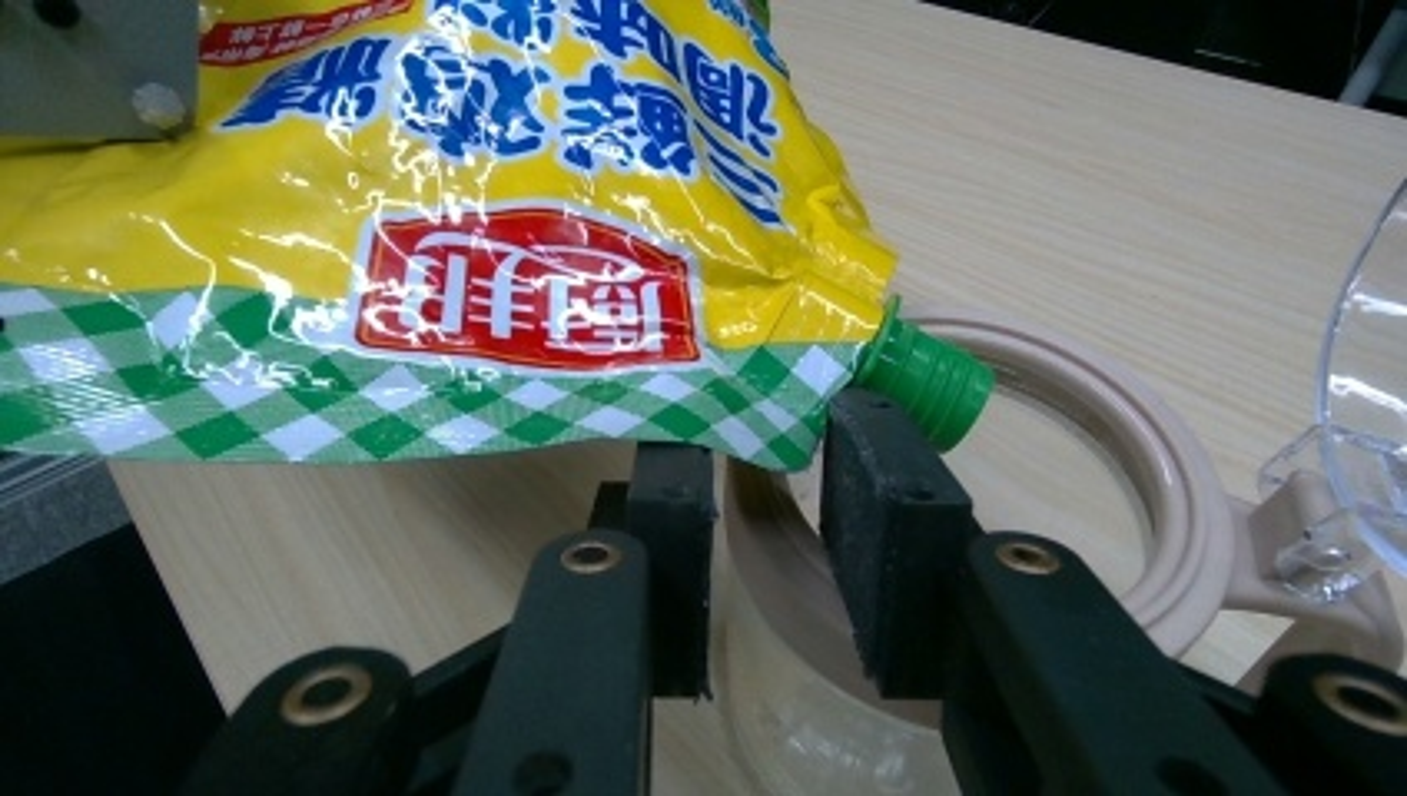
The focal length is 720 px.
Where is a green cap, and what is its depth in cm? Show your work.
Position in the image: (920, 373)
Edges: (874, 341), (975, 416)
Apparent size = √((975 - 874)² + (416 - 341)²) = 126 px
Real size ≈ 1.7 cm
Depth = focal length × real size / apparent size = 720 × 1.7 / 126 = 9.7 cm
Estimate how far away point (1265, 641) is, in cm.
19.1
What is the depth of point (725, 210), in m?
0.093
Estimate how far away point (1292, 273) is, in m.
0.304
